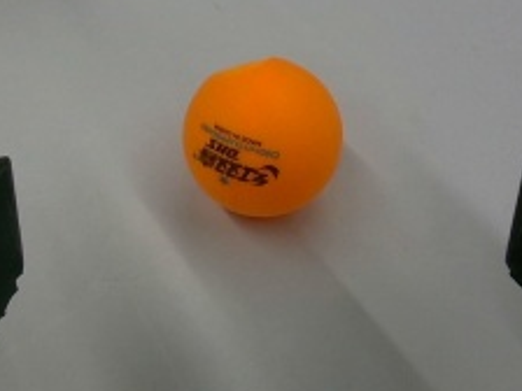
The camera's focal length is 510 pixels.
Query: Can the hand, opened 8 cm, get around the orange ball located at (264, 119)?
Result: yes
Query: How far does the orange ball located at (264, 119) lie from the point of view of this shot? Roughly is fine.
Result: 11 cm
